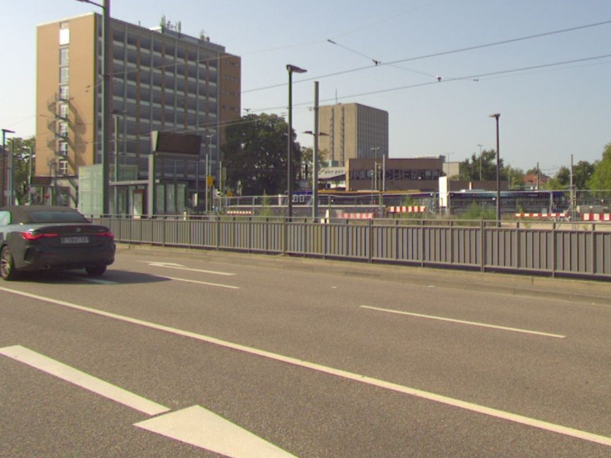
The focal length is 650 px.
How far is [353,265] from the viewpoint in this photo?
14.3m

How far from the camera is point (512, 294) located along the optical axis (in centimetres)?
1076

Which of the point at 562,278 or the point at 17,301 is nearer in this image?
the point at 17,301

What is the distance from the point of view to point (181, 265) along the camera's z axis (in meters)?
16.9

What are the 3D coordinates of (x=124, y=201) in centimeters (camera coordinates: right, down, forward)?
(-1339, -204, 4955)

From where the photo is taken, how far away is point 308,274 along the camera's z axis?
570 inches

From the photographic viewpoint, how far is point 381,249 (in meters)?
13.7

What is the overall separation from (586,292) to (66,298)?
26.6 feet

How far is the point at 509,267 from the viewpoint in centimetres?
1144

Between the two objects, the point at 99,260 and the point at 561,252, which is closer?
the point at 561,252

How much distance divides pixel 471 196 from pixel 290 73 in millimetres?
56560

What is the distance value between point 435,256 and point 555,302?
306 centimetres

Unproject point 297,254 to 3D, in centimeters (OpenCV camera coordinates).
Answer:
(-15, 60, 1564)

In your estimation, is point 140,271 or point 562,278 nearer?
point 562,278

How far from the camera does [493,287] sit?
1101cm

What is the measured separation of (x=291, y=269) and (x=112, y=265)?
4.28m

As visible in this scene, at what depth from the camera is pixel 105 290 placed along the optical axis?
37.7ft

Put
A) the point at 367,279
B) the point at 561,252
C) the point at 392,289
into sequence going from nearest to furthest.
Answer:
1. the point at 561,252
2. the point at 392,289
3. the point at 367,279

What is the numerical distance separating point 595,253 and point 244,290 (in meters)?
5.93

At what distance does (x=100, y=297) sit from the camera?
1045cm

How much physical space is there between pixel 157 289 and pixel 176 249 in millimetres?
9241

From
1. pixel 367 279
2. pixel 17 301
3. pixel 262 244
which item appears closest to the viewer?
pixel 17 301

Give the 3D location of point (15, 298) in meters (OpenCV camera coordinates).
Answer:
(-4.38, 1.01, 10.33)
